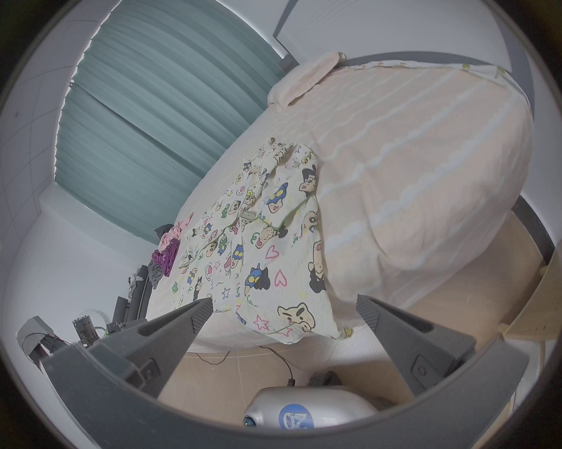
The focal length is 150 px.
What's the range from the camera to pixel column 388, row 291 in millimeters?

160 mm.

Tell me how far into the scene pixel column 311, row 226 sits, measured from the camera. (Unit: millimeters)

198 mm.

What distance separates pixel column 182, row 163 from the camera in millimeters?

1521 mm.

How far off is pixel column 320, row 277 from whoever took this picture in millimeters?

167 mm.

